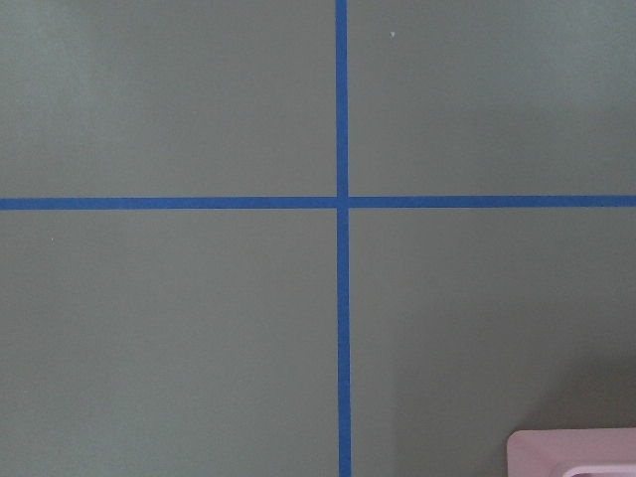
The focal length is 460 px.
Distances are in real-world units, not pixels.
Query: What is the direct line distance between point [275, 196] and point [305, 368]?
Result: 14.6 cm
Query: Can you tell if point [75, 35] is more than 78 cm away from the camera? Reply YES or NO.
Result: NO
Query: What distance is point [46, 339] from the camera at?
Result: 38.2 cm
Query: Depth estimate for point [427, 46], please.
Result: 40.6 cm
